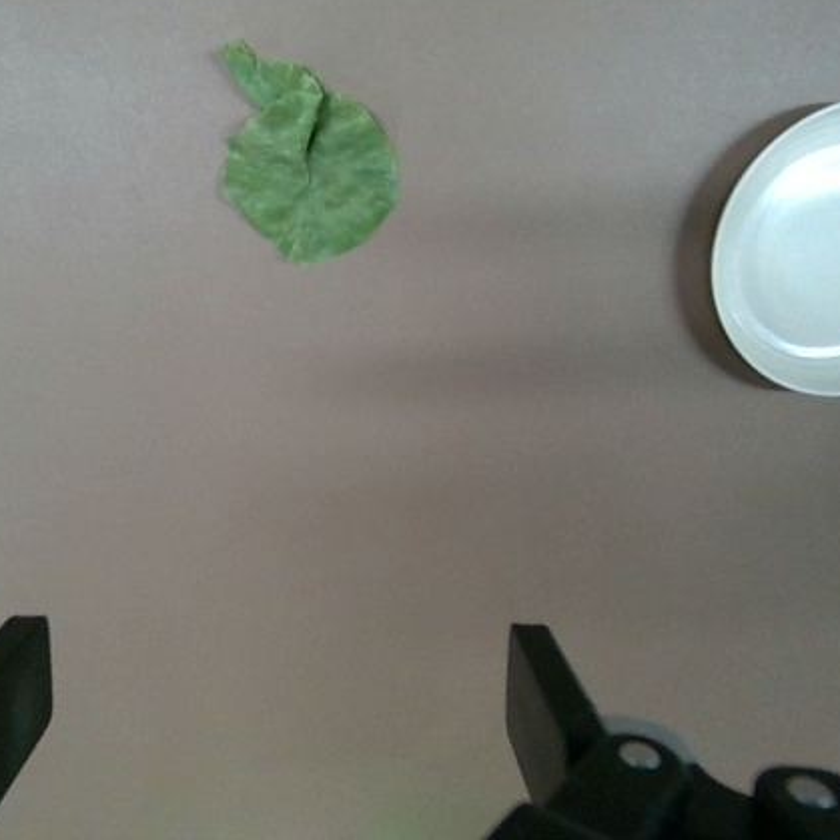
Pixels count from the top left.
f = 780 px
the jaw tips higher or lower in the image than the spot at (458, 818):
higher
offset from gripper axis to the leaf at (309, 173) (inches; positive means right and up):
-0.2, 6.2
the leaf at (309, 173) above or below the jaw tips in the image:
above
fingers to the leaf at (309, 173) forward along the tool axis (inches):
13.9
